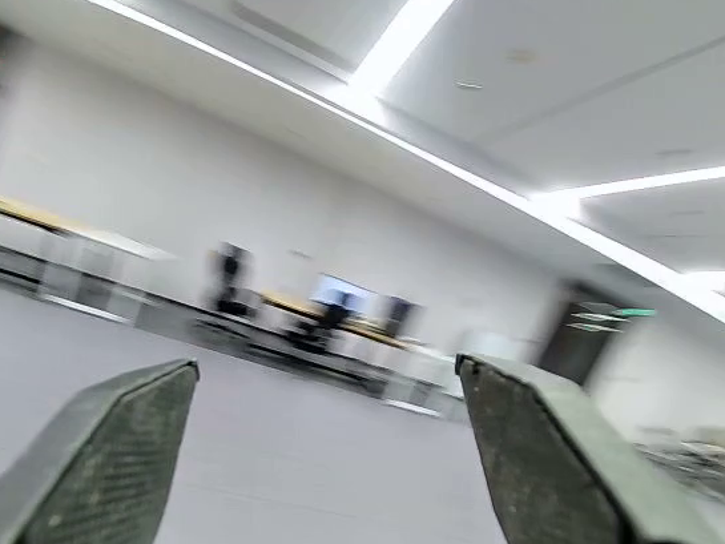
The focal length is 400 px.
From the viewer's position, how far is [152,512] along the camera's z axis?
74 mm

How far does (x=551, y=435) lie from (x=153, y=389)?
0.071 metres

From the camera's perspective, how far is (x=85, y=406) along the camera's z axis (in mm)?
65

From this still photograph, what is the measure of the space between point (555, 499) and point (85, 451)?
0.072m

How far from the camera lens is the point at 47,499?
0.052 meters

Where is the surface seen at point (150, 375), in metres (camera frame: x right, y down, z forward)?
(-0.043, 0.021, 0.077)

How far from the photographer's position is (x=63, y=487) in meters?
0.054

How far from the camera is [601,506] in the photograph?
0.157ft

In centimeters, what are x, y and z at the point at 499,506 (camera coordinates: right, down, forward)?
(2.6, 4.5, 7.4)

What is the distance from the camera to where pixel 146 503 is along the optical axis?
0.072 m

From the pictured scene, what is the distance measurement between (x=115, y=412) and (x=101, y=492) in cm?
1.3

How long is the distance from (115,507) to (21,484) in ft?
0.054

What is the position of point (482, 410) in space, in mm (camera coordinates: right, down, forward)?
(25, 29, 84)

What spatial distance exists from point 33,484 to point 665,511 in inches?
3.32

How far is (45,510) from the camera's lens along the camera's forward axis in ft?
0.168

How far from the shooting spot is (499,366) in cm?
8.1

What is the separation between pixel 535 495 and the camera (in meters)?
0.061
